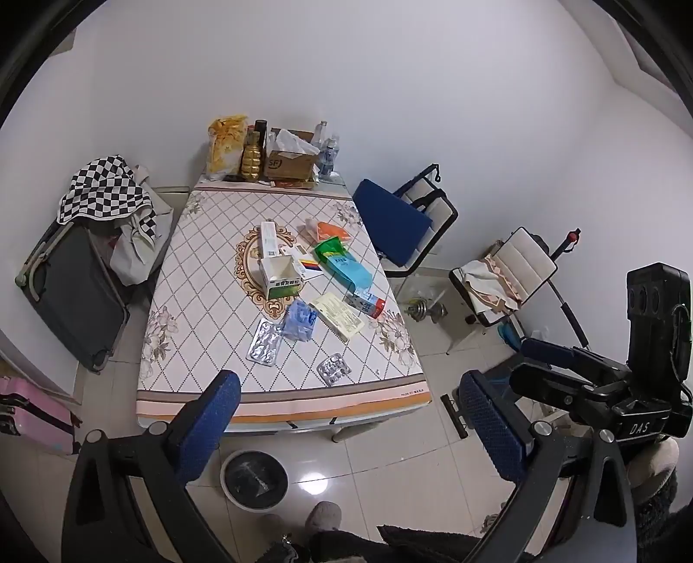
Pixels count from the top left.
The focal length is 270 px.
For my lab report, what is the width of the cardboard box at pixel (282, 280)? Use inches. No need to be exact.
Answer: Maybe 3 in.
i need the depth for the trash bin
Use inches. No need to be exact.
Answer: About 29 in from the camera.
